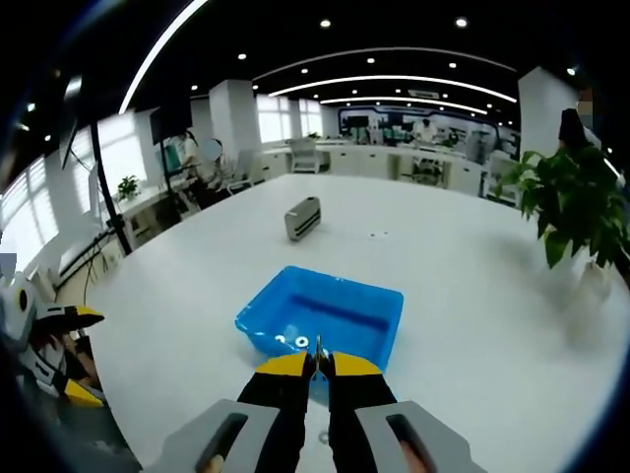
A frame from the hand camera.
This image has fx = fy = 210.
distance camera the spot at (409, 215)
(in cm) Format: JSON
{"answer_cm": 55.3}
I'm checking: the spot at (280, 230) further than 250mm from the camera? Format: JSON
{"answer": true}
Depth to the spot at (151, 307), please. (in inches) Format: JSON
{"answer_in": 11.6}
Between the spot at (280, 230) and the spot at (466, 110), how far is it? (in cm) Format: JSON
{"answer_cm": 596.8}
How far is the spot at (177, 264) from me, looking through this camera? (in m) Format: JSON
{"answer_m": 0.420}
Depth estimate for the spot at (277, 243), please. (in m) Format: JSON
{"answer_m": 0.463}
